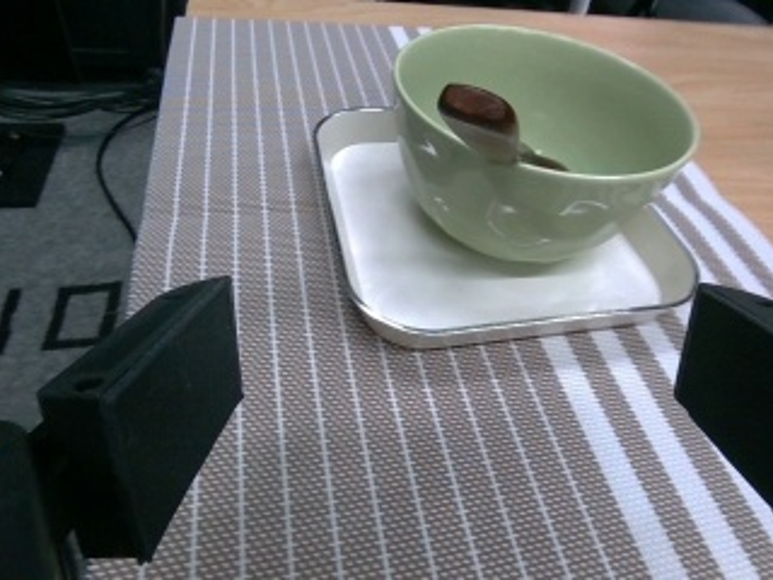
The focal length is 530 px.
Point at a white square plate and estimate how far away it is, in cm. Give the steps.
Pixel: (431, 264)
Edges: (337, 228), (666, 308)
Size in the image = sqrt((666 - 337)^2 + (308 - 228)^2) = 339 px
True size ≈ 13.9 cm
Depth = focal length * true size / size in the image = 530 * 13.9 / 339 = 21.7 cm
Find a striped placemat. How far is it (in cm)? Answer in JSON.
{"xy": [298, 445], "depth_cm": 16.7}
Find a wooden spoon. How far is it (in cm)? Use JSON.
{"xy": [479, 114], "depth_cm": 16.8}
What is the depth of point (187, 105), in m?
0.294
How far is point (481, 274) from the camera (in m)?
0.226
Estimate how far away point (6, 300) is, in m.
0.920
